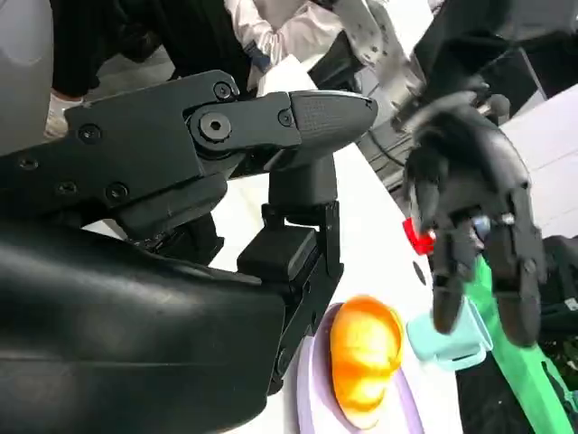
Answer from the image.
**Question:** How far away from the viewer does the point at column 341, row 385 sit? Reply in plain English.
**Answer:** Its depth is about 273 mm.

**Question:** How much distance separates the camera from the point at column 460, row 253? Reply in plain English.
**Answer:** 238 mm.

